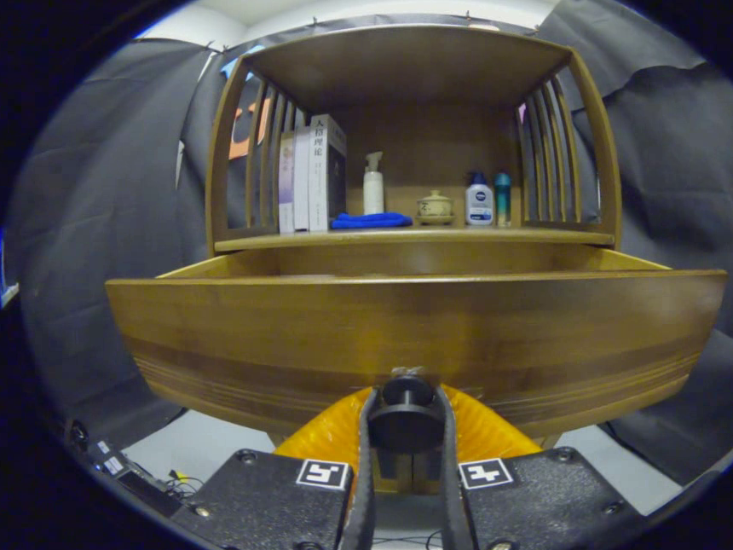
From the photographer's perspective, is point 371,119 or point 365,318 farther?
point 371,119

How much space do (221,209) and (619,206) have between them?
535 millimetres

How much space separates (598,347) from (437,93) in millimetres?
653

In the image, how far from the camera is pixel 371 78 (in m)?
0.43

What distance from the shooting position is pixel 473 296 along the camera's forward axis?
126 mm

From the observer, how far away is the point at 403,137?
577mm

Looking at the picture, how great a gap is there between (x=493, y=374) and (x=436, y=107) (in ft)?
2.25

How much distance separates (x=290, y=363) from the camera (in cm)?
15.1

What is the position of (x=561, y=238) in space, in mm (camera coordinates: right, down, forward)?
(216, -50, 250)

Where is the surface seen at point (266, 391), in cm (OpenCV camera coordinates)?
(-7.1, 8.8, 16.1)

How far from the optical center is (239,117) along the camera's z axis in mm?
896

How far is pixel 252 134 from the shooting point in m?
0.40

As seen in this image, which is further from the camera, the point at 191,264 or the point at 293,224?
the point at 191,264

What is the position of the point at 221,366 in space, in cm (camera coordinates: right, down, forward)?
(-10.6, 7.1, 16.4)

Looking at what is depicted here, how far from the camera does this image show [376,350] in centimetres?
14.0

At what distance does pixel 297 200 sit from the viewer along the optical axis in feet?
1.65

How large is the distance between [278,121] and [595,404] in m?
0.68

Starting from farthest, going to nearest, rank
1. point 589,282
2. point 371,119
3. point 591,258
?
point 371,119
point 591,258
point 589,282

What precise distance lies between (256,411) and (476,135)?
712 millimetres

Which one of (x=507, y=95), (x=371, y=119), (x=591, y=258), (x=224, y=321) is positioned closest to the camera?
(x=224, y=321)

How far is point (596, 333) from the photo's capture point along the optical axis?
11.6 centimetres

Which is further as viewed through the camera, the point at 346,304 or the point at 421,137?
the point at 421,137

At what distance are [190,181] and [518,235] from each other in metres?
1.29
